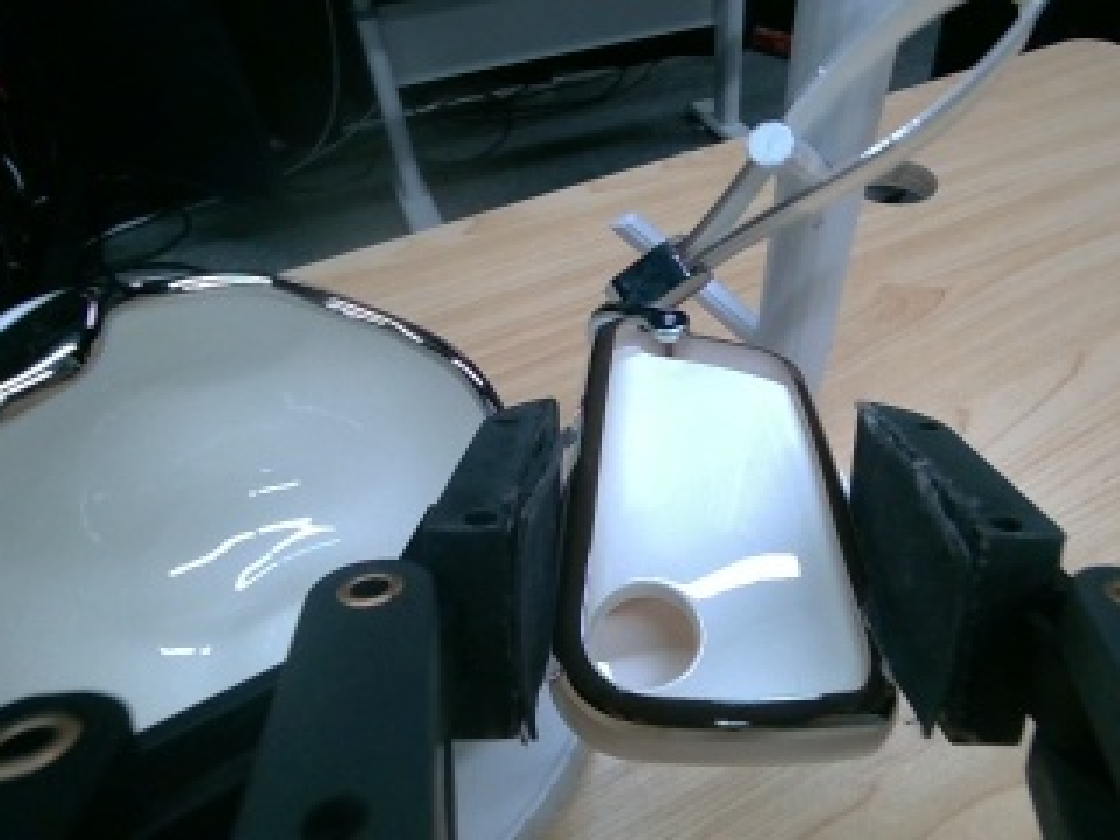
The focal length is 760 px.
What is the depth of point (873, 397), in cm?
30.4
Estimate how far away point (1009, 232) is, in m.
0.377
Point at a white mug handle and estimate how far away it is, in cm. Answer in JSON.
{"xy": [708, 561], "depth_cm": 9.1}
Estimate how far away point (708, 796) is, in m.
0.205
